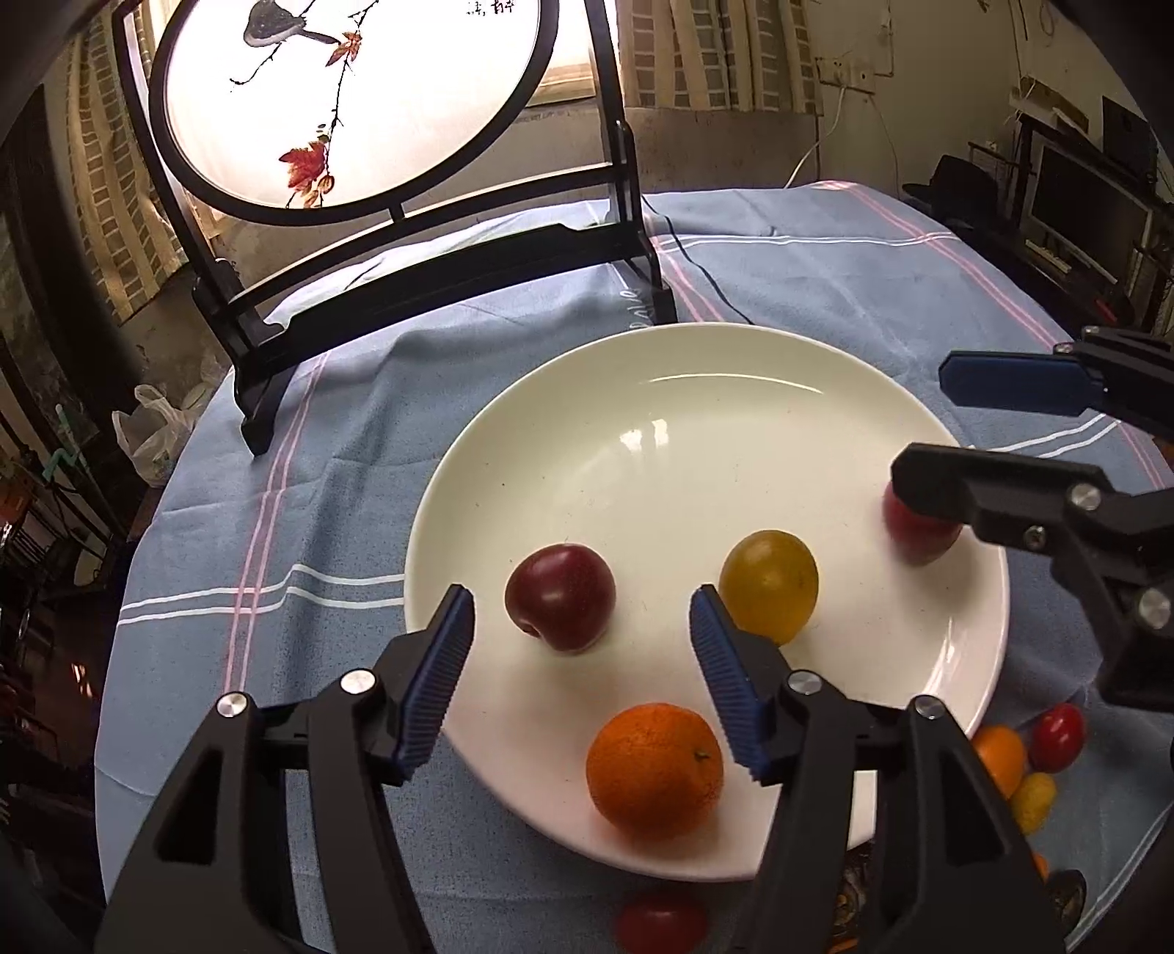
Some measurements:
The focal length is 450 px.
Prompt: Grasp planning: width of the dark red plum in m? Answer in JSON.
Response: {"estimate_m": 0.038}

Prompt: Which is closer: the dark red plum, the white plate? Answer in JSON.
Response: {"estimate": "dark red plum"}

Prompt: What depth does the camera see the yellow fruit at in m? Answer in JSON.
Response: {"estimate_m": 0.136}

